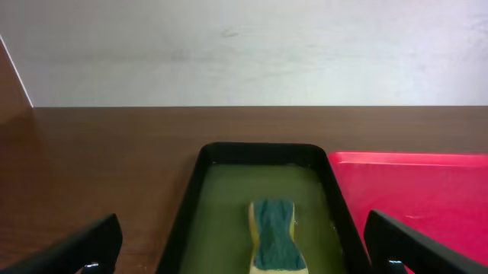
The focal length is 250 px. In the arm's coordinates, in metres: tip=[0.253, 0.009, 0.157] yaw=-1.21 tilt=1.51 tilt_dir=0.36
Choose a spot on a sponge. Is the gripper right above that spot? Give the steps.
Sponge: at (277, 258)
Going straight down, the gripper lands: below the picture
Gap right in the picture ≈ 0.030 m
Gap up in the picture ≈ 0.080 m
Picture right, in the arm's axes = (cos(yaw), sin(yaw)) = (cos(-1.21), sin(-1.21)) = (0.353, -0.936)
Picture up, in the arm's axes = (-sin(yaw), cos(yaw)) = (0.936, 0.353)
Move = gap right * picture right + gap up * picture up = 0.030 * (0.353, -0.936) + 0.080 * (0.936, 0.353) = (0.085, 0.000) m
Target = tip + move = (0.253, 0.009) + (0.085, 0.000) = (0.338, 0.009) m
Distance to move = sqrt(0.085^2 + 0.000^2) = 0.085 m
Lined up (within 0.02 m)? 0.085 >= 0.02, so no
